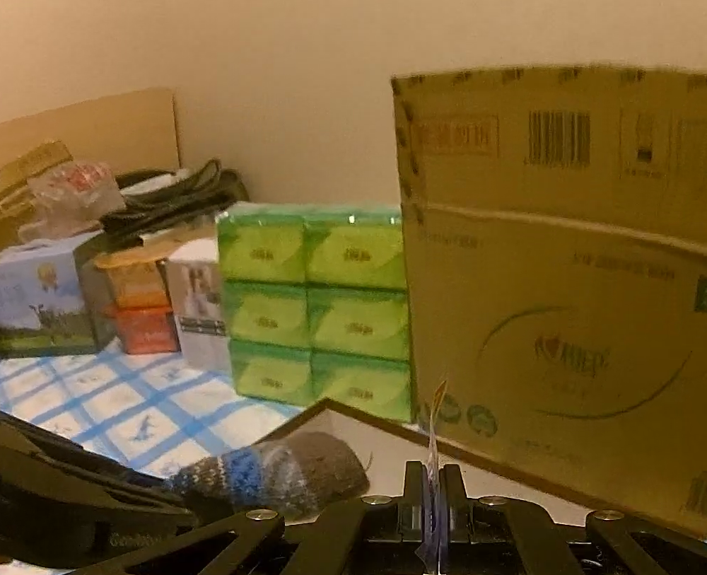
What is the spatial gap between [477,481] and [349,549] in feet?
1.098

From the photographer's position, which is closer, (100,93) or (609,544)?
(609,544)

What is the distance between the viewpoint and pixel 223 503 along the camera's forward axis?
0.708 feet

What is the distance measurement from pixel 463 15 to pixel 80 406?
1.008 meters

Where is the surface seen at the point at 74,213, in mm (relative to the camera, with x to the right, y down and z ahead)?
(-764, -218, 1298)

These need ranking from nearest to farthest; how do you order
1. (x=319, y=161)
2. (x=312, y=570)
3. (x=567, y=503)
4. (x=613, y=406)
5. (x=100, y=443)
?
1. (x=312, y=570)
2. (x=567, y=503)
3. (x=613, y=406)
4. (x=100, y=443)
5. (x=319, y=161)

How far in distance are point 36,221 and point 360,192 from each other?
0.884 meters

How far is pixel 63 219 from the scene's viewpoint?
127.7cm

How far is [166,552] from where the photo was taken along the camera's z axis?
75 millimetres

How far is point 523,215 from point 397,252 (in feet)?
0.586

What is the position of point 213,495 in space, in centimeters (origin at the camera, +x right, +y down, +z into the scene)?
(-6.4, 9.0, 21.7)

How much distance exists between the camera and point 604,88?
0.343 metres

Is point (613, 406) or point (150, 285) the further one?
point (150, 285)

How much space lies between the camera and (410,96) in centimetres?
48.4

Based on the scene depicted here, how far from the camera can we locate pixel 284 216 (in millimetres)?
635

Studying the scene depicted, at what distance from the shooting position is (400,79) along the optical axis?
48.6cm

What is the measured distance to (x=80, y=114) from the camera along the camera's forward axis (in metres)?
1.615
